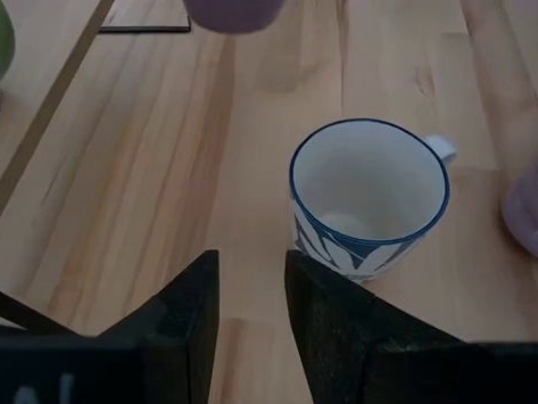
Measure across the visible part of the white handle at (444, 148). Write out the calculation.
True size: about 2.0 cm
Opposite edges: (432, 135), (453, 159)
Size in the image = sqrt((453 - 432)^2 + (159 - 135)^2) = 32 px
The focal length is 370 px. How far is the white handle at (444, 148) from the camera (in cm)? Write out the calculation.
Distance = focal length * true size / size in the image = 370 * 2.0 / 32 = 23.1 cm
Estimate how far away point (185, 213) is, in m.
0.33
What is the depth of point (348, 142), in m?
0.23
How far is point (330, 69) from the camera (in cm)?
40.2
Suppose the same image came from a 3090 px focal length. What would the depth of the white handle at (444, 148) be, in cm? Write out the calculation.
Distance = focal length * true size / size in the image = 3090 * 2.0 / 32 = 193.1 cm
